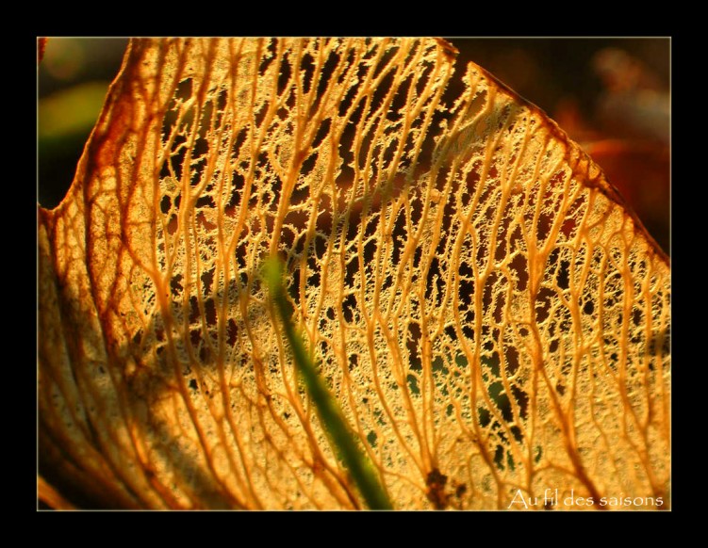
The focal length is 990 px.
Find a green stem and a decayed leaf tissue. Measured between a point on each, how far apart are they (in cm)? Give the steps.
Green stem: pixel (327, 401), depth: about 6.9 cm
Decayed leaf tissue: pixel (377, 283), depth: about 6.8 cm
Offset across the image: about 0.9 cm
Depth offset = 6.9 - 6.8 = 0.1 cm
Total distance = sqrt(offset across the image^2 + depth offset^2) = sqrt(0.9^2 + 0.1^2) = 0.9 cm
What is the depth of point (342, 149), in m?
0.068
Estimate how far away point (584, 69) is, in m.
0.070
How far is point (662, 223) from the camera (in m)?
0.069
